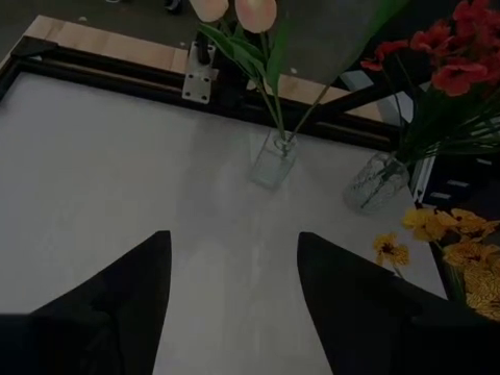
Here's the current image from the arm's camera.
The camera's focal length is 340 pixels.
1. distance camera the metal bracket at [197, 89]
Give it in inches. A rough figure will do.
24 inches
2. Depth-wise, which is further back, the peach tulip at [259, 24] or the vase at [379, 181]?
The vase
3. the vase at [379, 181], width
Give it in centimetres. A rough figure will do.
6 centimetres
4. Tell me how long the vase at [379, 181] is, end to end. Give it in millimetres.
110 millimetres
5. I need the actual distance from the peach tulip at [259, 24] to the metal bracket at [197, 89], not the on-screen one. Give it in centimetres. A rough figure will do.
34 centimetres
